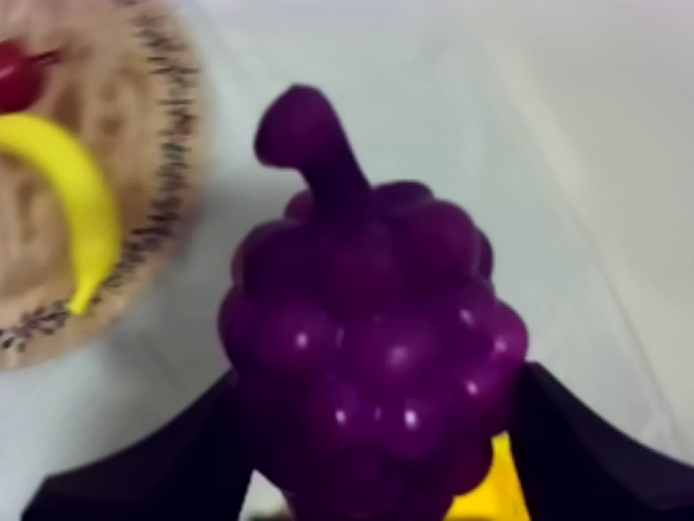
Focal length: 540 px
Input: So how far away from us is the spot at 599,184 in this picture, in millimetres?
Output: 443 millimetres
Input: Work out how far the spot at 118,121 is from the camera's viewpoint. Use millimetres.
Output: 342 millimetres
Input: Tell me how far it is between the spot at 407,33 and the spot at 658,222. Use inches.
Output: 10.7 inches
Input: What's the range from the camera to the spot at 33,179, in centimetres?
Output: 32.0 centimetres
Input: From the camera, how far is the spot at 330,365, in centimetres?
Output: 9.9 centimetres
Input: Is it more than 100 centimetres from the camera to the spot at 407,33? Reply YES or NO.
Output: NO
